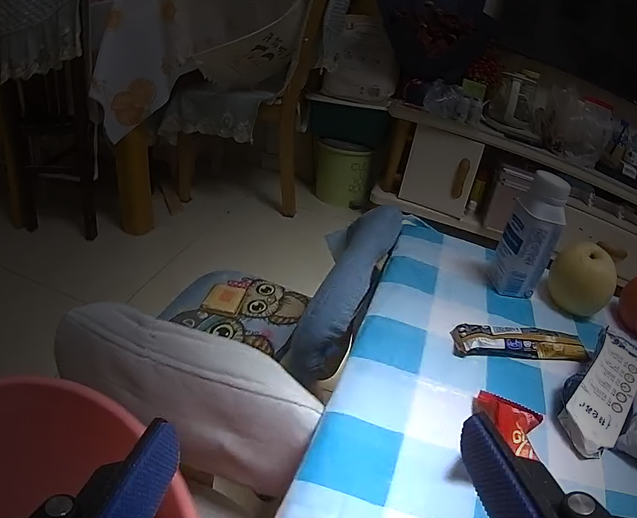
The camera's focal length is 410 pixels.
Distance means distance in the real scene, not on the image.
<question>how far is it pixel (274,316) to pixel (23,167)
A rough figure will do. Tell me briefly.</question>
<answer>approx 120 cm</answer>
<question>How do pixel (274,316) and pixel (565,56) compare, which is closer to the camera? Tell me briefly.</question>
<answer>Pixel (274,316).</answer>
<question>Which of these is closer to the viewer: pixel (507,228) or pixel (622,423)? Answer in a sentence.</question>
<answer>The nearer one is pixel (622,423).</answer>
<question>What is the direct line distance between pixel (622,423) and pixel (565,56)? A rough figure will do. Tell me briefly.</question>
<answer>Around 151 cm, point to point.</answer>
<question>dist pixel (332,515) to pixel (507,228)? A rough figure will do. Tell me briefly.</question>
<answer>Somewhere around 33 cm.</answer>
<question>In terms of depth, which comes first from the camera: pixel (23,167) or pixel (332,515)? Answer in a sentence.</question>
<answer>Pixel (332,515) sits closer.</answer>
